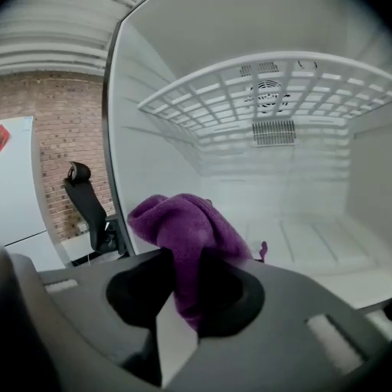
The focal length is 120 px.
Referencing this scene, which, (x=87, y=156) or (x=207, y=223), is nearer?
(x=207, y=223)

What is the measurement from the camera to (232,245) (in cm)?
9.8

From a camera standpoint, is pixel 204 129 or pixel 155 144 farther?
pixel 204 129

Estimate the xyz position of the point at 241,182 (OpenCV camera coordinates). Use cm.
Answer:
(10.2, -3.0, 25.2)

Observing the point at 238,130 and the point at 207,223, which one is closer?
the point at 207,223

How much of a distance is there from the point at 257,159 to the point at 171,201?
0.705 feet

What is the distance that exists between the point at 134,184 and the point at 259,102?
0.204 metres

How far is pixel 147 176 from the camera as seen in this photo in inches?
5.64

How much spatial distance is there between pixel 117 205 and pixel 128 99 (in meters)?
0.132

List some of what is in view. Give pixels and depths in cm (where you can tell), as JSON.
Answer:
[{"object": "office chair", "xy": [88, 202], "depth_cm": 74.0}, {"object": "brick wall", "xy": [46, 114]}]

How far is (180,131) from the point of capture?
0.208 meters

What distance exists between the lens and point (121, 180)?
0.111 metres

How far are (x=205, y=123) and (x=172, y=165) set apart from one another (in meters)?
0.110

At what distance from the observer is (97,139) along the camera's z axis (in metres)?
1.043

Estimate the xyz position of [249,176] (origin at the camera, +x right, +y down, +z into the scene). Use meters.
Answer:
(0.118, -0.042, 0.241)

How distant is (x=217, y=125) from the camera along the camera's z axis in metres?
0.242

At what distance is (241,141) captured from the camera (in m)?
0.231

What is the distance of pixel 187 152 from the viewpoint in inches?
9.20
